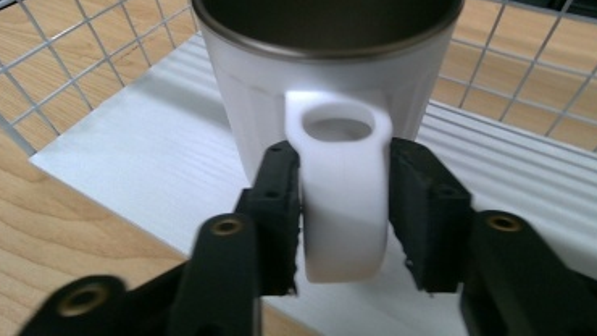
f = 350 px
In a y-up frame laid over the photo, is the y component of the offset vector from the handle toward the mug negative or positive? positive
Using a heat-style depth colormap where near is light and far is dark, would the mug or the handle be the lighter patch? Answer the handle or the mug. the handle
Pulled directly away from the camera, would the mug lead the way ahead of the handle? yes
